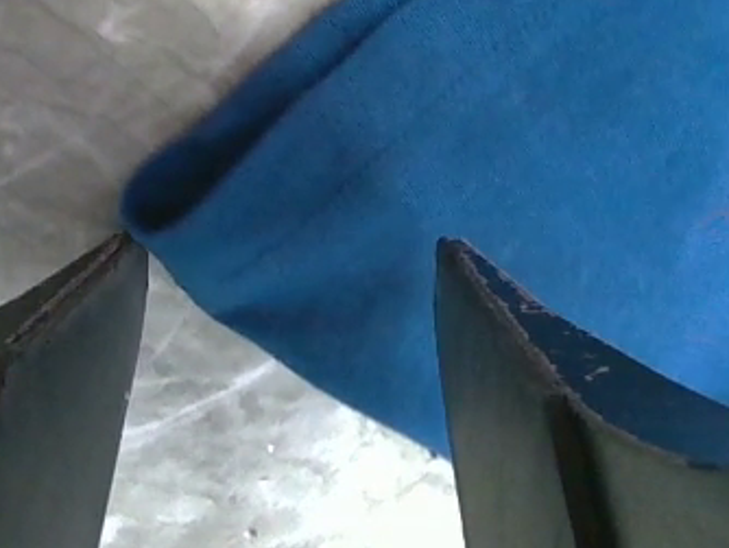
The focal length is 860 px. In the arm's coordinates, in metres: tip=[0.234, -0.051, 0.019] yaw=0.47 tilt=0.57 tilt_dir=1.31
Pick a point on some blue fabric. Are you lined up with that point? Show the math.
Blue fabric: at (695, 68)
Spot straight below the gripper: (269, 228)
Offset right in the picture ≈ 0.091 m
Offset up in the picture ≈ 0.020 m
Picture right, in the arm's axes = (cos(yaw), sin(yaw)) = (cos(0.47), sin(0.47)) = (0.892, 0.453)
Picture up, in the arm's axes = (-sin(yaw), cos(yaw)) = (-0.453, 0.892)
Move = offset right × picture right + offset up × picture up = 0.091 × (0.892, 0.453) + 0.020 × (-0.453, 0.892) = (0.072, 0.059) m
Goal = tip + move = (0.234, -0.051) + (0.072, 0.059) = (0.306, 0.008) m
Distance to move = √(0.072² + 0.059²) = 0.093 m
Lined up (within 0.02 m)? 0.093 ≥ 0.02, so no
